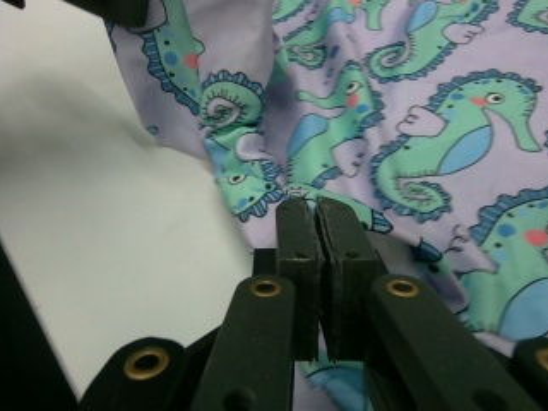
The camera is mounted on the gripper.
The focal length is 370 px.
range to pixel (x=107, y=139) (cm) ... 24.2
sensor-to-pixel (x=268, y=35) distance (cm) ... 18.1
measured distance pixel (x=206, y=103) to pixel (x=369, y=204) (cm) ... 9.4
